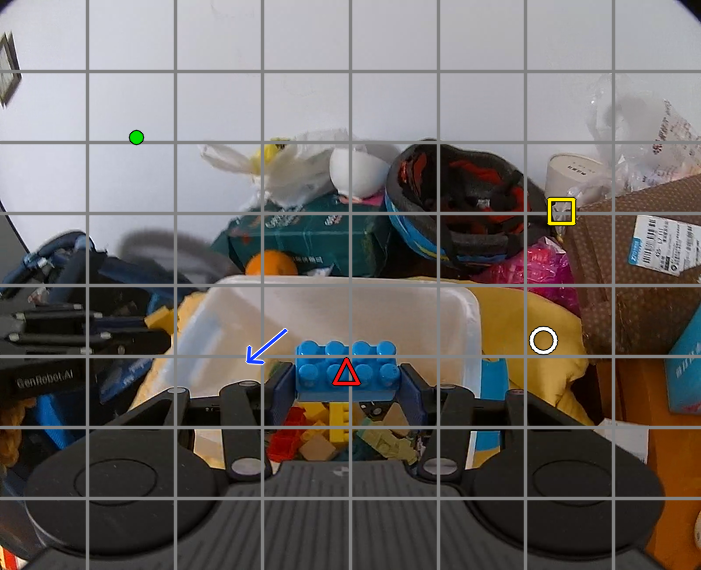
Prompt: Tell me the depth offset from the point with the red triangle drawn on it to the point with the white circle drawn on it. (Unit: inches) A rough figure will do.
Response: 6 inches

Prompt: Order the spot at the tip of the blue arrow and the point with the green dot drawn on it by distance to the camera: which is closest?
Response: the spot at the tip of the blue arrow

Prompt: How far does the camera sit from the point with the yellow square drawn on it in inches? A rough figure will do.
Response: 13 inches

